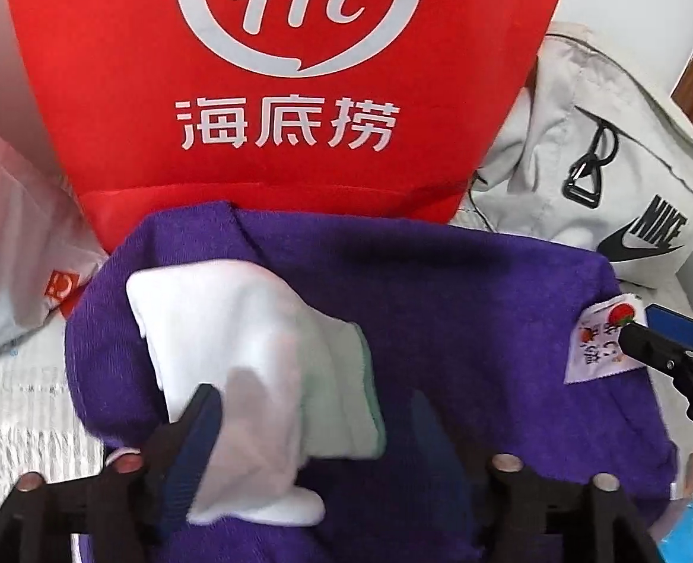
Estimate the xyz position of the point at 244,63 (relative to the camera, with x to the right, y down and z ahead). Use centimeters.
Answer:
(-3.7, -8.3, 11.6)

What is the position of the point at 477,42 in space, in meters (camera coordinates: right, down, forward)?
(0.057, -0.100, 0.122)

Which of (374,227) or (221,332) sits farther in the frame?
(374,227)

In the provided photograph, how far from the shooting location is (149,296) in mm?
121

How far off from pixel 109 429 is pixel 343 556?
11.4 cm

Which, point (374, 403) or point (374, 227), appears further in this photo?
point (374, 227)

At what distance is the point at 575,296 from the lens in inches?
9.32

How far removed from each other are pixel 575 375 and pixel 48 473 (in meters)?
0.323

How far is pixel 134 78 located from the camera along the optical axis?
0.353ft

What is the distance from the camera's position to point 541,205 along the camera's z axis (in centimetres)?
22.9

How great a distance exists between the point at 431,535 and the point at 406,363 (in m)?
0.093

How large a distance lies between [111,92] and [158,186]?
59 millimetres

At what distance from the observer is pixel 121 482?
5.9cm

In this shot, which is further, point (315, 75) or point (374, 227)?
point (374, 227)

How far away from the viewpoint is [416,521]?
145 millimetres

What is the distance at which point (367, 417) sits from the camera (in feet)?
0.511

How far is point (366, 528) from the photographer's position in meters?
0.139

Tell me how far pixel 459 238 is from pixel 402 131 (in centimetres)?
8.0

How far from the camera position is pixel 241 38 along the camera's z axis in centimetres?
10.7

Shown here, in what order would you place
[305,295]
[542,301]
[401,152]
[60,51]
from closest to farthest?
[60,51], [401,152], [305,295], [542,301]

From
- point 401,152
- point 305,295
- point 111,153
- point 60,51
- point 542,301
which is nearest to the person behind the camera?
point 60,51

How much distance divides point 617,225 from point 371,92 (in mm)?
221

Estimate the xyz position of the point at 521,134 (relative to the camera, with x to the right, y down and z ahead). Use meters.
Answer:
(0.123, -0.103, 0.218)
